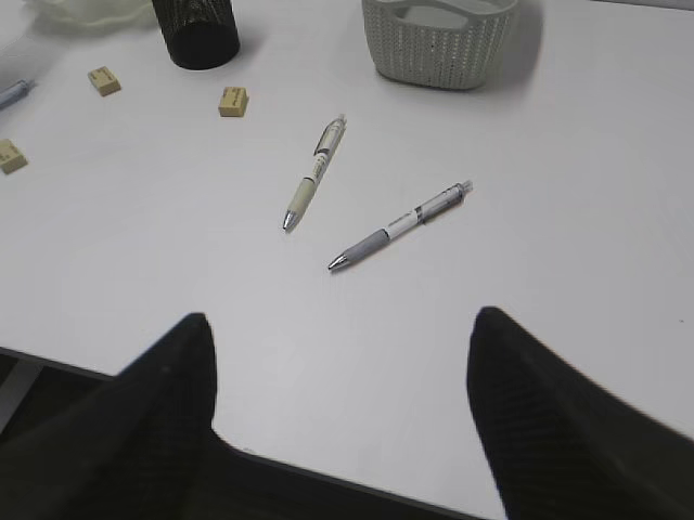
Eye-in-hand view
If arms enter from the left and right edges of the photo and the nearer arm always does the grasp, should the right arm take the eraser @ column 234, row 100?
Answer:
no
Which way does the eraser travel if it's shoved inward, toward the photo's middle, left or right?
Answer:
right
